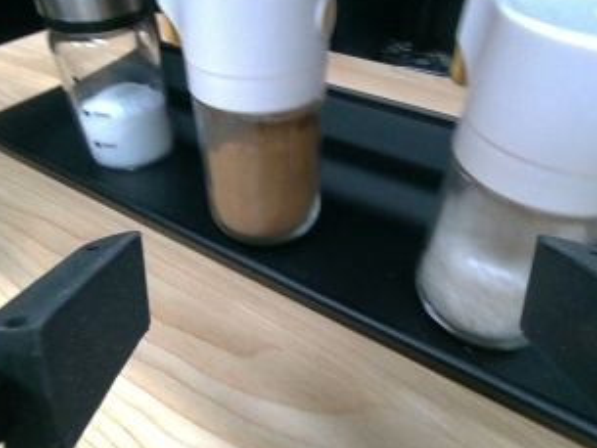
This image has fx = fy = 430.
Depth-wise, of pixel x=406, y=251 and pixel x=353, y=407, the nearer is pixel x=353, y=407.
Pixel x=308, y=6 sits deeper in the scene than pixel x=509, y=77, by 0.039 m.
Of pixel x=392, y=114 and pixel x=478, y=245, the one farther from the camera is pixel x=392, y=114.
